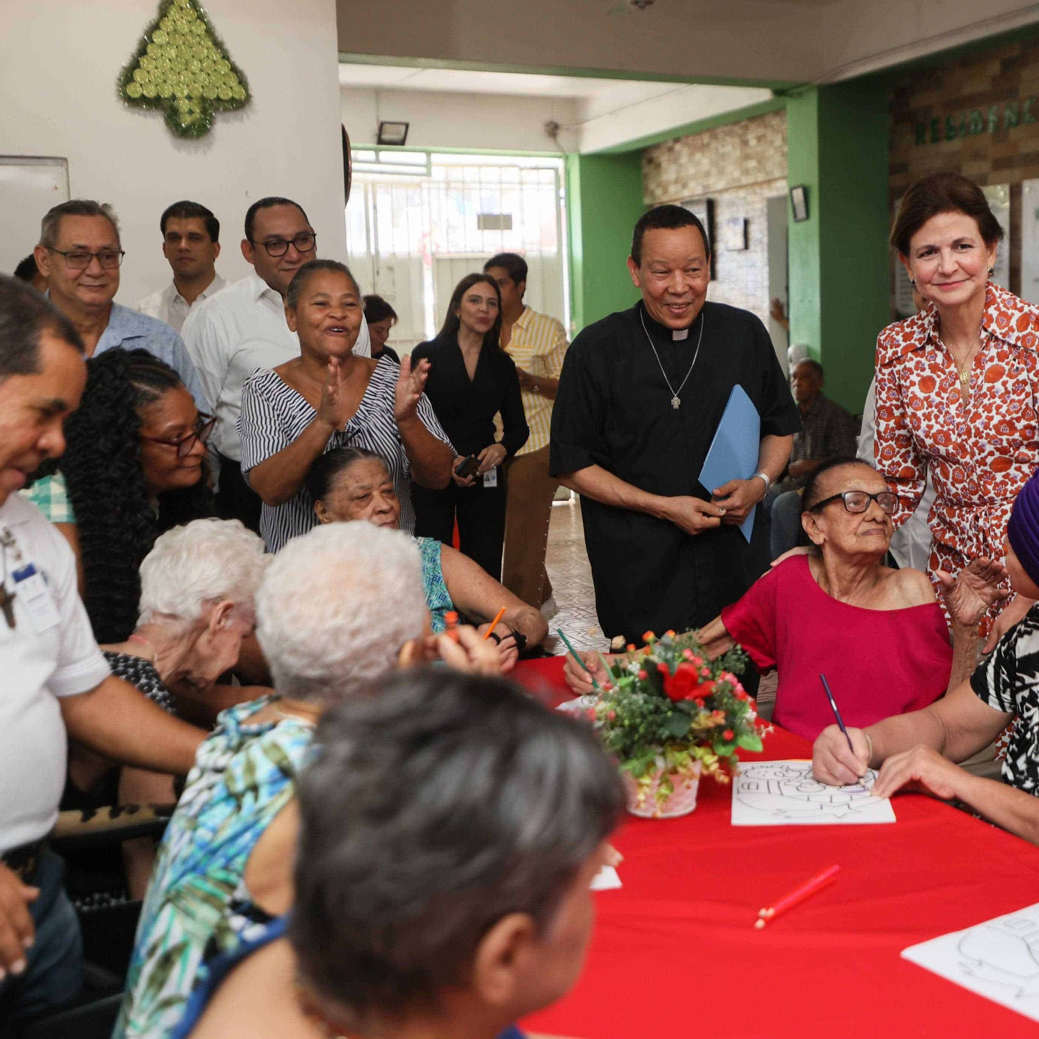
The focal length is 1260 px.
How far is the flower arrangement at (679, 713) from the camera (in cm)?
206.8
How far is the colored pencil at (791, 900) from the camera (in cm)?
176.0
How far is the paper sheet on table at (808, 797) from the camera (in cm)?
218.0
